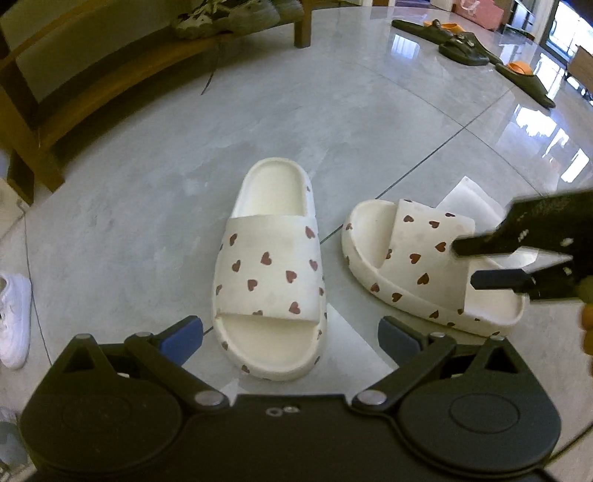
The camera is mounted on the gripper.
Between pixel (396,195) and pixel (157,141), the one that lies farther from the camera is pixel (157,141).
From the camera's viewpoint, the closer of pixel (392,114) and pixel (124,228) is pixel (124,228).
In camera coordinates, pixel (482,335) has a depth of 24.3 cm.
